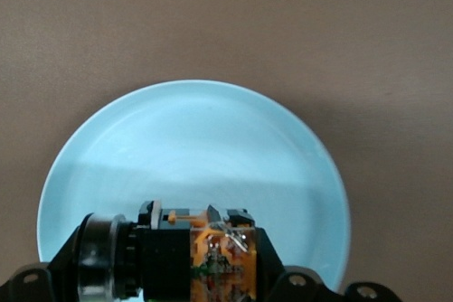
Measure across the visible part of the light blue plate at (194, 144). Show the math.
Real size ≈ 17.0 cm
Opposite edges: (54, 163), (344, 192)
Size in the image = sqrt((344 - 54)^2 + (192 - 163)^2) = 291 px
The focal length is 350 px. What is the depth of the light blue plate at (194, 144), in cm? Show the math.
Depth = focal length * real size / size in the image = 350 * 17.0 / 291 = 20.4 cm
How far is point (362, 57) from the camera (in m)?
0.218
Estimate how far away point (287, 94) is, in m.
0.219
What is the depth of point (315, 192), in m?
0.213
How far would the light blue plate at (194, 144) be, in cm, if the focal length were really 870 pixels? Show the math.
Depth = focal length * real size / size in the image = 870 * 17.0 / 291 = 50.8 cm
